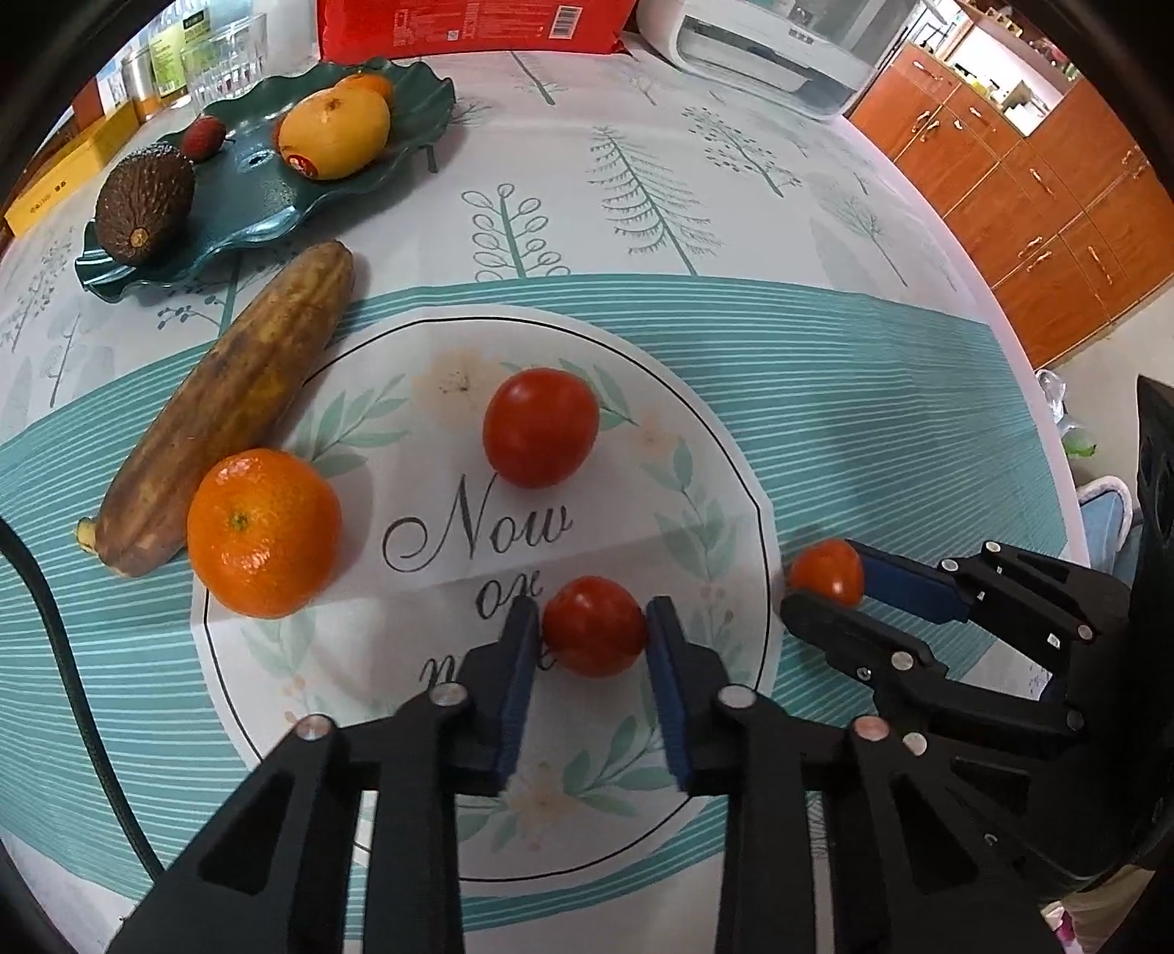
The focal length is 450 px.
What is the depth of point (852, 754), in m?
0.060
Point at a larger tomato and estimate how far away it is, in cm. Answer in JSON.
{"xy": [541, 428], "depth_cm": 12.1}
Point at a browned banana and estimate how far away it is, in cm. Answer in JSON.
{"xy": [235, 404], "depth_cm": 9.8}
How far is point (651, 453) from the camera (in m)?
0.155
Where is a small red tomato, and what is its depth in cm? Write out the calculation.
Pixel: (596, 624)
Edge pixels: (557, 661), (632, 595)
Size in the image = √((632 - 557)² + (661 - 595)²) = 100 px
Physical size ≈ 2.7 cm
Distance = focal length × physical size / size in the image = 450 × 2.7 / 100 = 12.2 cm
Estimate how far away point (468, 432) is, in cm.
14.2
